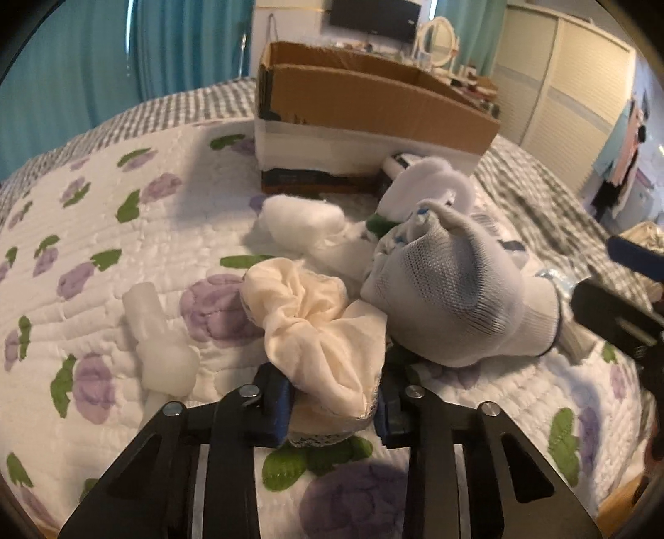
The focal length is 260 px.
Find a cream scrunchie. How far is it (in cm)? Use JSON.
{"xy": [316, 319], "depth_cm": 10.4}
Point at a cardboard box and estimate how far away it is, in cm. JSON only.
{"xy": [374, 104], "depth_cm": 14.6}
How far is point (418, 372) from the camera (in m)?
0.121
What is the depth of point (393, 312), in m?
0.101
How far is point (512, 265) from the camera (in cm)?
9.2
